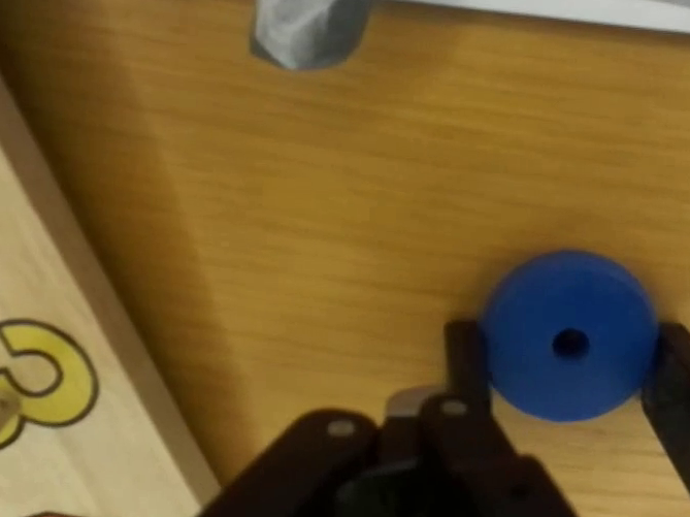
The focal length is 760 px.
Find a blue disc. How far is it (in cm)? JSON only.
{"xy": [571, 327], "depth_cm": 15.3}
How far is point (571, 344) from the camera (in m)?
0.158
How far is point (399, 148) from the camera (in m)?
0.151
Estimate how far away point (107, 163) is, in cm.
15.3
